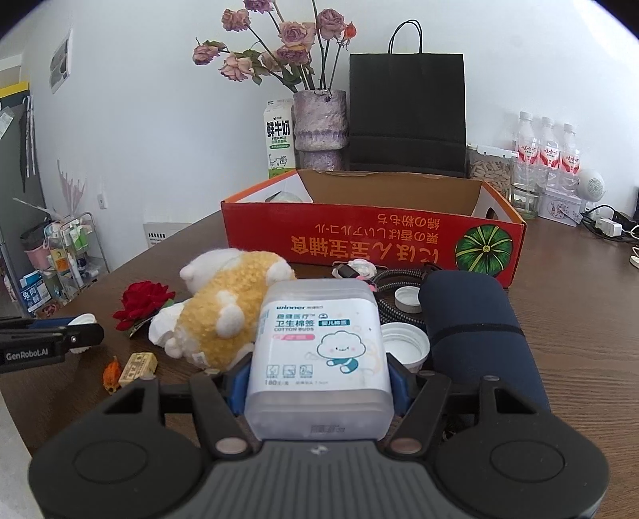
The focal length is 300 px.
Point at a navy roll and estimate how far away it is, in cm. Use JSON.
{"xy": [475, 319], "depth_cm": 16.9}
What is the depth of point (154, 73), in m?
0.780
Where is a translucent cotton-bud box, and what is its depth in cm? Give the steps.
Position in the image: (319, 331)
Edges: (252, 359), (386, 359)
Size in the image = 386 - 252 = 134 px
Actual size ≈ 5.2 cm
Distance from the camera = focal length * actual size / size in the image = 300 * 5.2 / 134 = 11.6 cm
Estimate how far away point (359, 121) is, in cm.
58.0
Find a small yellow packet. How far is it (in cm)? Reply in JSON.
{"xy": [137, 365], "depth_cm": 18.6}
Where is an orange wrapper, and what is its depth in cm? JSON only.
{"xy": [112, 373], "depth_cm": 18.0}
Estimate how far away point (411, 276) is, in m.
0.270
